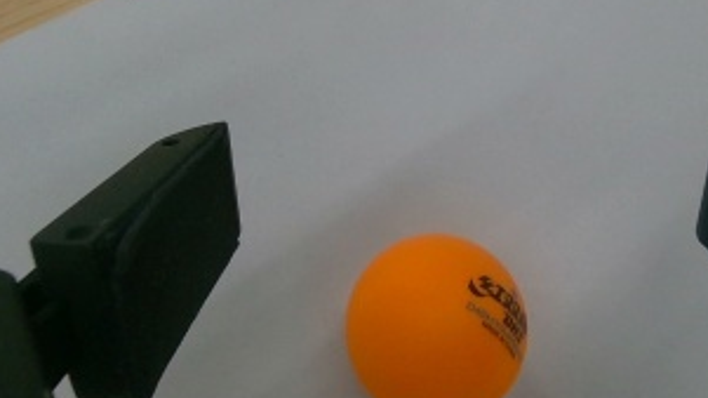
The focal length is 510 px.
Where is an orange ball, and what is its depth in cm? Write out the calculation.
Location: (436, 330)
Endpoints: (346, 327), (525, 327)
Size in the image = 525 - 346 = 179 px
True size ≈ 3.7 cm
Depth = focal length * true size / size in the image = 510 * 3.7 / 179 = 10.5 cm
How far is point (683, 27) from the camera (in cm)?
18.1
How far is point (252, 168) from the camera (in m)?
0.147
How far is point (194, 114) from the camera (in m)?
0.153
